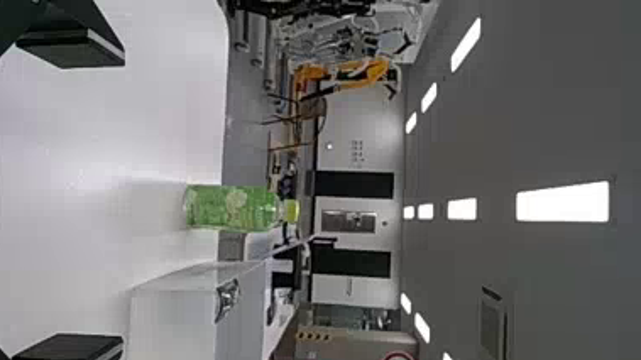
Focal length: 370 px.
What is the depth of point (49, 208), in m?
0.268
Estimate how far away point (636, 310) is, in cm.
216.0
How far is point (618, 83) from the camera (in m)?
2.419
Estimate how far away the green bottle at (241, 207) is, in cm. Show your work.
True size: about 5.5 cm
Opposite edges: (240, 230), (242, 186)
Size in the image = sqrt((242 - 240)^2 + (230 - 186)^2) = 44 px
Depth = focal length * true size / size in the image = 370 * 5.5 / 44 = 46.2 cm
